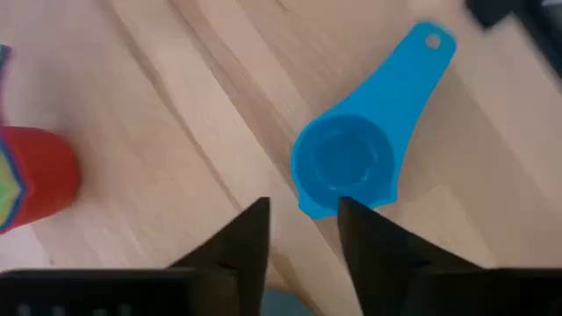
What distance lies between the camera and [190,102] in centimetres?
22.7

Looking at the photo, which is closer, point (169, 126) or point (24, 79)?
point (169, 126)

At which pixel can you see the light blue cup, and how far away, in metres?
(356,158), 0.204 metres

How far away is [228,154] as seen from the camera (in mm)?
225

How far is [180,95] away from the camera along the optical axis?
22.8 cm

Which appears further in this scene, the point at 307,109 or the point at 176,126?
the point at 176,126

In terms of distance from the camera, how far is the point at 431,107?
0.194 meters

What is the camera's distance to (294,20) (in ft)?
0.673

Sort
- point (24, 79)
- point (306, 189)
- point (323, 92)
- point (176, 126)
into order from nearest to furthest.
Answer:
1. point (306, 189)
2. point (323, 92)
3. point (176, 126)
4. point (24, 79)

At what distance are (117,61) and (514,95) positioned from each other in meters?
0.297

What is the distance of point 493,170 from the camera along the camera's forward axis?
0.626ft

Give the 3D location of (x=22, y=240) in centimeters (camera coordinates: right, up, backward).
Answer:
(-25.4, -7.8, -27.4)

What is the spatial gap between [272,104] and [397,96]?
89 mm

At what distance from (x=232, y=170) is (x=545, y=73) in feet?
0.729

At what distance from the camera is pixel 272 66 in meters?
0.212

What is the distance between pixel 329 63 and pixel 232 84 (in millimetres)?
75

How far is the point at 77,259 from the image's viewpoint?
263 millimetres

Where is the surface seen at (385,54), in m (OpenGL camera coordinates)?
(0.071, 0.074, -0.196)
